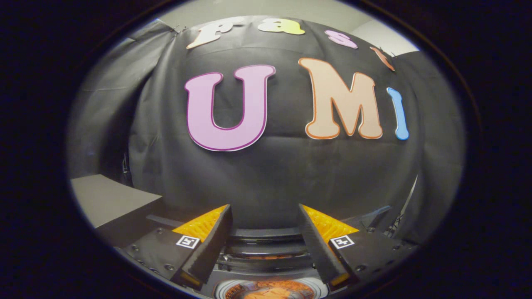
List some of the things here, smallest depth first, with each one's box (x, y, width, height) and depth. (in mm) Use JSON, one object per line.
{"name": "beige letter M", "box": [298, 58, 84, 81], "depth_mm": 316}
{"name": "purple letter U", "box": [185, 65, 90, 86], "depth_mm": 361}

